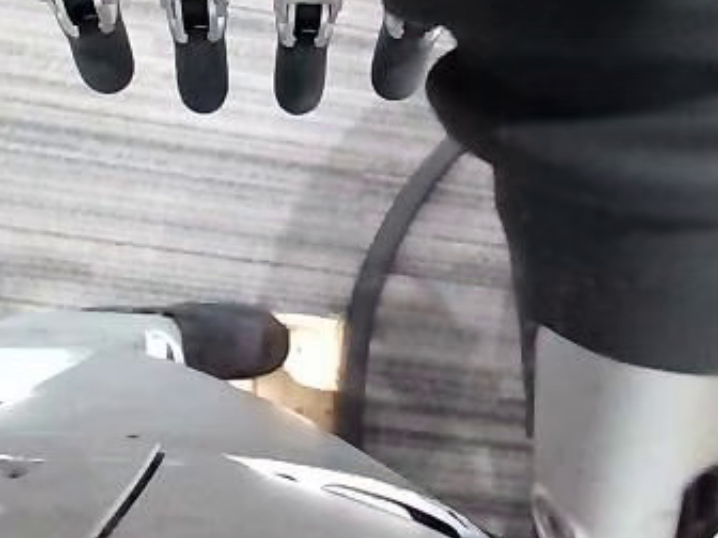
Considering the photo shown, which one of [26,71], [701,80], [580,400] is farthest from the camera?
[26,71]

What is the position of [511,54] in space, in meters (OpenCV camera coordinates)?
(0.013, -0.019, 0.060)

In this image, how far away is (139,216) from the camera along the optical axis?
0.556 meters

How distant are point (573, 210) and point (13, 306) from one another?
0.561m

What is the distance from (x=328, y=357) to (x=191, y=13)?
0.436 m

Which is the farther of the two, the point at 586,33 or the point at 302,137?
the point at 302,137

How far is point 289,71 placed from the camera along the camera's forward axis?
0.648 feet

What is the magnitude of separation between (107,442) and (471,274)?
19.31 inches

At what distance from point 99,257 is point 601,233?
542 mm

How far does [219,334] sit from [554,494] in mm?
476

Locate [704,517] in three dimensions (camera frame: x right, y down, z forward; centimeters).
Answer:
(4.0, 2.9, 8.3)

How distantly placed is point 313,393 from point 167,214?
0.675 feet

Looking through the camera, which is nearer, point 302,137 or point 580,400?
point 580,400

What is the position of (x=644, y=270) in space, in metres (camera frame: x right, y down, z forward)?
(0.027, 0.000, 0.066)

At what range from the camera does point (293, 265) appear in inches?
22.80

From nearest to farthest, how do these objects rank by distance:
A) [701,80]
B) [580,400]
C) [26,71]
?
1. [701,80]
2. [580,400]
3. [26,71]

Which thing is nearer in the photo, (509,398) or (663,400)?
(663,400)

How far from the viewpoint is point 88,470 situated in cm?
12.5

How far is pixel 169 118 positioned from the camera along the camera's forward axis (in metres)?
0.571

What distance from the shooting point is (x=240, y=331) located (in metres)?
0.548

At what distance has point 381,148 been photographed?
0.607 meters

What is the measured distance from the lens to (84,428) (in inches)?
6.34

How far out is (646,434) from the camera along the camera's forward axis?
0.077 metres
